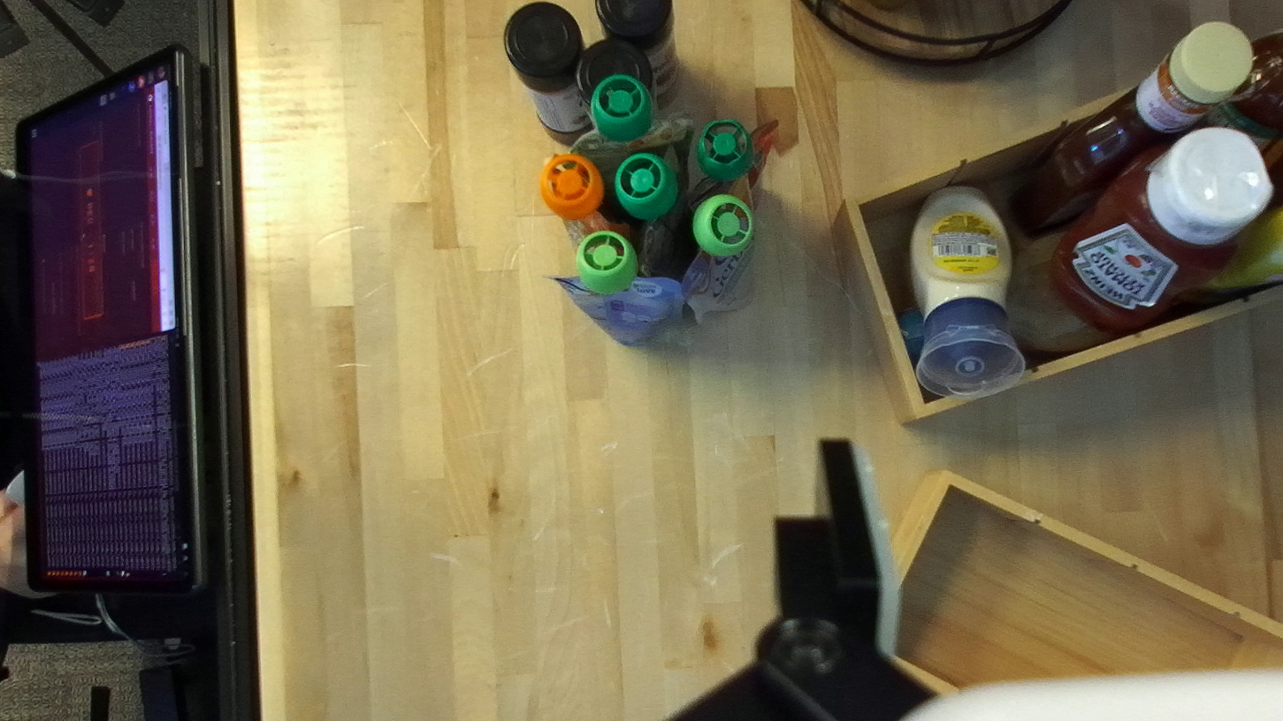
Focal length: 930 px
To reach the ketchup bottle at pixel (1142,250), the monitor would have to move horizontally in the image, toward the right.
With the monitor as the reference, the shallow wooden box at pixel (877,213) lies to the right in the picture.
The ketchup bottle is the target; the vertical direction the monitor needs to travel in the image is up.
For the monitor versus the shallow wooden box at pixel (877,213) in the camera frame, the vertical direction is down.
